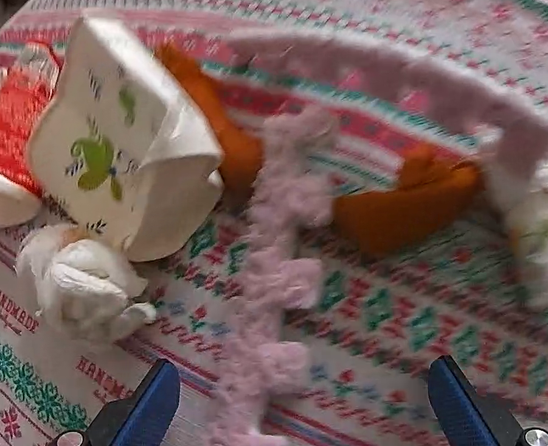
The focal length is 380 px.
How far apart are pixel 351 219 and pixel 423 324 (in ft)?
0.146

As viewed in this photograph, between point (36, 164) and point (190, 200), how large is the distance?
78 millimetres

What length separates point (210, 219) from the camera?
0.147 m

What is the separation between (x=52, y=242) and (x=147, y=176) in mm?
49

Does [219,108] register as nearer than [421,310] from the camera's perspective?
No

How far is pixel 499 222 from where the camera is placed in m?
0.130

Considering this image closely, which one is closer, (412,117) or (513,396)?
(513,396)

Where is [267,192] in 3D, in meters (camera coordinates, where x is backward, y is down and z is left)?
(-0.132, -0.011, 0.002)

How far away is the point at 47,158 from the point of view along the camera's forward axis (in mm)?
138

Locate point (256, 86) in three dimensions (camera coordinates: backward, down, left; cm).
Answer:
(-17.0, -6.5, 0.9)

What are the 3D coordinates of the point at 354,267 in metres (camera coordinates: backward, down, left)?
(-0.131, 0.016, -0.029)

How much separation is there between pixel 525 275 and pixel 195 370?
0.399ft

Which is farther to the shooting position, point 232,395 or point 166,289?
point 166,289

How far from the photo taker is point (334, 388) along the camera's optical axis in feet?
0.381

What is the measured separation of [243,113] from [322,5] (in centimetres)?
8.9

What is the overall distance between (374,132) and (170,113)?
86 mm

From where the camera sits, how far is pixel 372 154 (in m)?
0.148

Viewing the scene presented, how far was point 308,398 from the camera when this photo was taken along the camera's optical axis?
4.56 inches

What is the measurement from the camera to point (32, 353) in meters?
0.135

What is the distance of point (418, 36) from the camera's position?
0.172m

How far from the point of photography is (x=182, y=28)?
0.196 m
